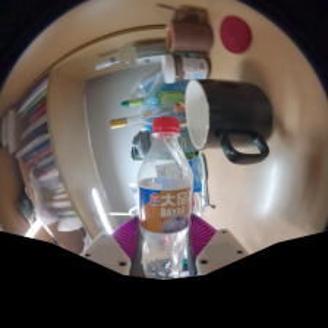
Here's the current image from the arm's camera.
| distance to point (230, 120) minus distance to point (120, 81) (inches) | -18.0 |
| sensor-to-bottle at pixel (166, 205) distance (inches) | 3.8 |
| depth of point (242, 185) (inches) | 8.2 |
